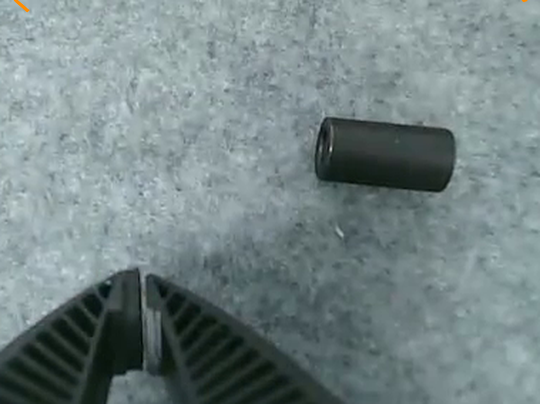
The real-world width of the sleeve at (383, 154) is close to 1.8cm.
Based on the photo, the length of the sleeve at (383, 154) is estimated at 3.6cm.
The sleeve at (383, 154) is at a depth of 17.2cm.
